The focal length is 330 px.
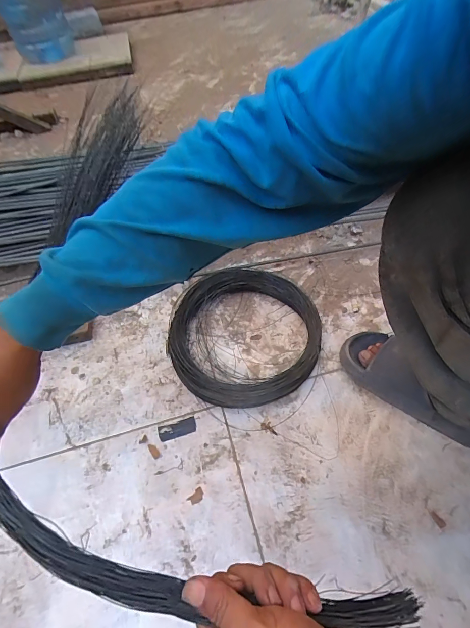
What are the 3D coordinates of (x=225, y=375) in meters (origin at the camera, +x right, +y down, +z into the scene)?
(-0.018, 0.115, 0.622)

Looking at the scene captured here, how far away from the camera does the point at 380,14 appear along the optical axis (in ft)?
0.692

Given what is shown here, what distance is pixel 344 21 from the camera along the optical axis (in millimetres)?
2001

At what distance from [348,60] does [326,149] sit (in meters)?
0.053

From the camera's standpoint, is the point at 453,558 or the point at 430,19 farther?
the point at 453,558

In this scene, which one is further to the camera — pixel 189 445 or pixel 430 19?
pixel 189 445

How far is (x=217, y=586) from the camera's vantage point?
243mm

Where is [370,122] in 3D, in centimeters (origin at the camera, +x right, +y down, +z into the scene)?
(8.8, -12.4, 21.4)

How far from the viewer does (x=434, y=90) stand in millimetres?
196

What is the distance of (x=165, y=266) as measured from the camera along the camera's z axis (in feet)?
0.938

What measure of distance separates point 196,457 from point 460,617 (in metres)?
0.407

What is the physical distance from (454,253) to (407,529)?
16.99 inches

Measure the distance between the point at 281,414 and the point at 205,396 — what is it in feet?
0.464

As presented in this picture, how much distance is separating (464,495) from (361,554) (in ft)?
0.605

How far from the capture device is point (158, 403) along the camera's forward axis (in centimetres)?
61.7

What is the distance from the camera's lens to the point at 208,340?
0.684m

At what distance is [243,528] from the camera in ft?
1.625

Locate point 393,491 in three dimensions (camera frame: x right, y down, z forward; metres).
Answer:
(0.245, 0.274, 0.511)

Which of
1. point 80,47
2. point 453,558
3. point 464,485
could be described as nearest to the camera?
point 453,558

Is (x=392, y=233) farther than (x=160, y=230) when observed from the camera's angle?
Yes

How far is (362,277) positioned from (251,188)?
0.572 m

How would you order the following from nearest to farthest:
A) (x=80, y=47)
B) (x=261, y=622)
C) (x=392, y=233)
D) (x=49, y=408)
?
(x=261, y=622) < (x=392, y=233) < (x=49, y=408) < (x=80, y=47)

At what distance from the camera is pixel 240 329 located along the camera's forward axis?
0.698 meters
